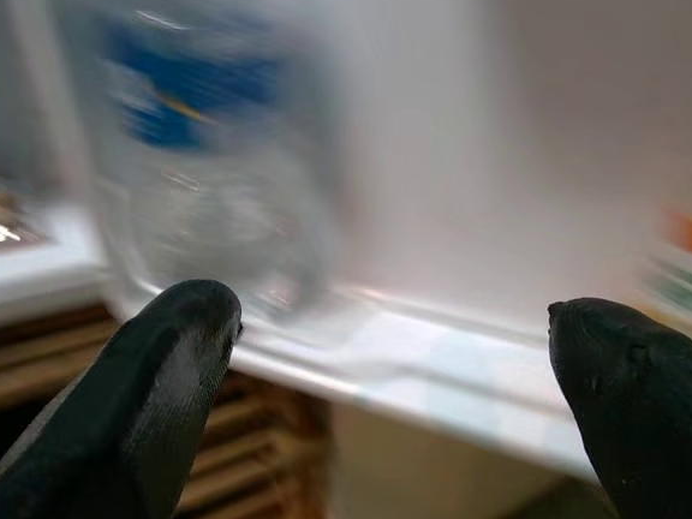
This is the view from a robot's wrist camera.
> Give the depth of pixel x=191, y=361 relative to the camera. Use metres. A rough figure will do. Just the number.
0.08
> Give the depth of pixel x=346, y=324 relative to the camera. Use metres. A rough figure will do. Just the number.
0.22
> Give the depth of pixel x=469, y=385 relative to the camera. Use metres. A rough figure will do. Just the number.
0.20
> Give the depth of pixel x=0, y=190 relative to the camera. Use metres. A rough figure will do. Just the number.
0.42
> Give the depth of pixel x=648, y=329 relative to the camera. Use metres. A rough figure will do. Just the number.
0.07
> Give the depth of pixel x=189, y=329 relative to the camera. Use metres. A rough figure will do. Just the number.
0.08
